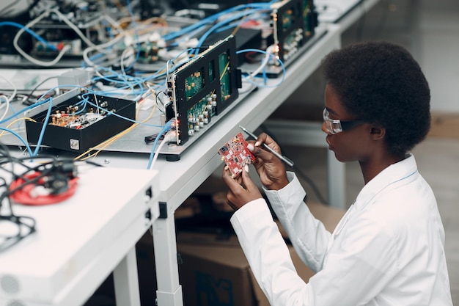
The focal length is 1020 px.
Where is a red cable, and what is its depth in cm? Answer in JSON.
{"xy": [38, 199], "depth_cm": 229.8}
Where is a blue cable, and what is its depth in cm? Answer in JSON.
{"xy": [157, 139], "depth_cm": 278.0}
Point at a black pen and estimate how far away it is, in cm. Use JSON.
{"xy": [269, 147], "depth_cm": 293.7}
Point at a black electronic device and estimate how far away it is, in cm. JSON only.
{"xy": [203, 89], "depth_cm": 287.1}
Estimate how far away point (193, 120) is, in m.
2.859
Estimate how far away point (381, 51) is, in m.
2.620
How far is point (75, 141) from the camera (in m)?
2.754
